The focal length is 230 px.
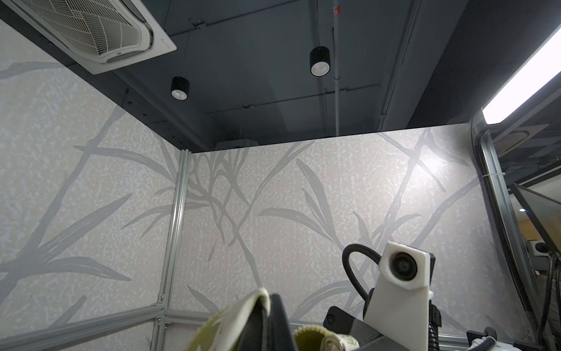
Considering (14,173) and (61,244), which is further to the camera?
(61,244)

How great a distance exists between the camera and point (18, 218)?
42.7 centimetres

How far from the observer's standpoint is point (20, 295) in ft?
1.392

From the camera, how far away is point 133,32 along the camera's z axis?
1719mm

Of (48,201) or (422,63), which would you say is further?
(422,63)

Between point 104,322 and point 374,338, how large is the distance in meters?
0.681

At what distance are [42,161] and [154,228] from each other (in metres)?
0.378

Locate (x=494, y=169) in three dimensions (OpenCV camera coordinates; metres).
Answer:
(0.596, -0.016, 0.666)

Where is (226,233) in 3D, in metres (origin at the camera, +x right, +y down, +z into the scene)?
(-0.202, 0.200, 0.824)

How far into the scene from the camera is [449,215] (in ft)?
2.246

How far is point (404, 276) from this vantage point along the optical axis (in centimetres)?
19.6

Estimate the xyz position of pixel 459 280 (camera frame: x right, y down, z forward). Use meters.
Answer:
(0.476, 0.262, 0.632)

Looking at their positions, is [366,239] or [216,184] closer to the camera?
[366,239]

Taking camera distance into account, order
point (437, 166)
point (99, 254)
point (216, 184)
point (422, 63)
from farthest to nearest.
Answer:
1. point (422, 63)
2. point (216, 184)
3. point (437, 166)
4. point (99, 254)

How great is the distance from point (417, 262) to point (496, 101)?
0.636m

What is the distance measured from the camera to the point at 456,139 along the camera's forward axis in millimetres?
741

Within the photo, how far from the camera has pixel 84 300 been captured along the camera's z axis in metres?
0.539

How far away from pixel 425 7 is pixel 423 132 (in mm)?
1876

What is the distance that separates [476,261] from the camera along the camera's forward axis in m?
0.637

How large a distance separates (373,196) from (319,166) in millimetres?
198

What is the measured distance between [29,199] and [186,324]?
0.556 metres

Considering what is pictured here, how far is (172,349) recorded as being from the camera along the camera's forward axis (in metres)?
0.729

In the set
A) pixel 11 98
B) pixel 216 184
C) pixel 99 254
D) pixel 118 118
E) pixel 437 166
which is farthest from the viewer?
pixel 216 184
